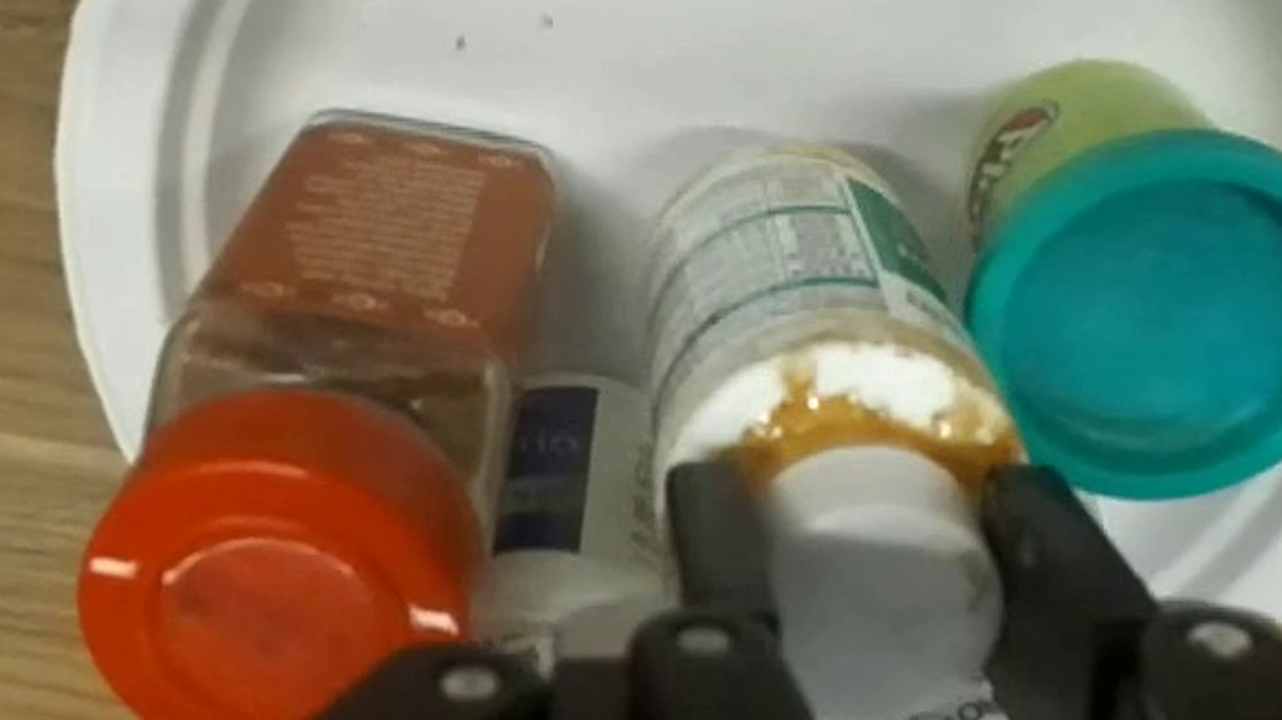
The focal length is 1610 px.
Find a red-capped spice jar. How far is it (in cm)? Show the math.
Pixel: (291, 531)
Endpoints: (152, 406), (498, 477)
Apparent span = √((498 - 152)² + (477 - 406)²) = 353 px
Actual span ≈ 4.1 cm
Depth = focal length × actual span / apparent span = 1610 × 4.1 / 353 = 18.7 cm
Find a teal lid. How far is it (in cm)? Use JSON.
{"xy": [1172, 300], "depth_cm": 20.7}
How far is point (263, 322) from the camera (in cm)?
19.5
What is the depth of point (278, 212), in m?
0.22
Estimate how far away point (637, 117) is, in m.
0.26
